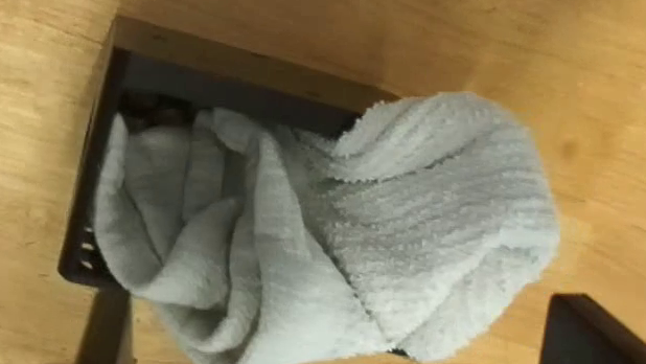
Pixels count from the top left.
### What is the distance between the camera and the cloth seen at (423, 228)?
24.4 cm

### Which has more distance from the camera: point (536, 71) or point (237, 281)?
point (536, 71)

### What distance separates point (407, 204) from the camera?
24.7 cm

### Tell me whether point (551, 177) is closer to the camera than point (452, 254). Return a boolean.
false

### Can you tell how far point (30, 359) is from the camera?
38.1 cm

### How much distance separates the camera from point (248, 308)?
22.8 cm

### Kindly provide the distance between point (536, 71) and the cloth seen at (423, 228).
19.1 cm

